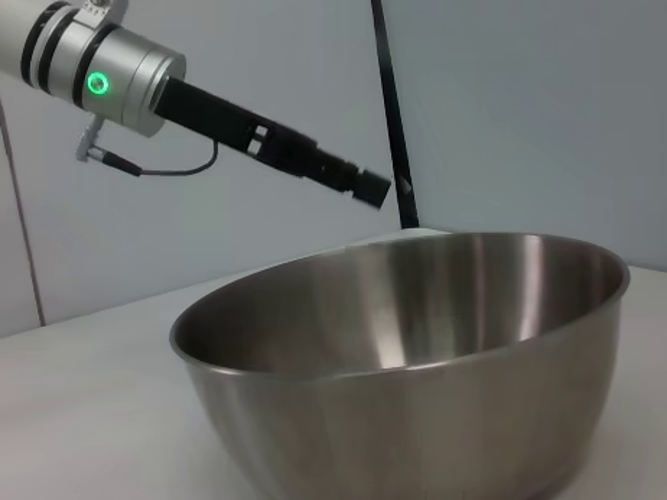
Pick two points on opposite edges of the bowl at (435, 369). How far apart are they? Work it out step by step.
Actual span ~ 17.9 cm
Edge pixels: (188, 367), (612, 367)
Apparent span = 612 - 188 = 424 px
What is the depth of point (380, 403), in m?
0.327
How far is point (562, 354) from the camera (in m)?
0.341
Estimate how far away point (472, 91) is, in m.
0.861
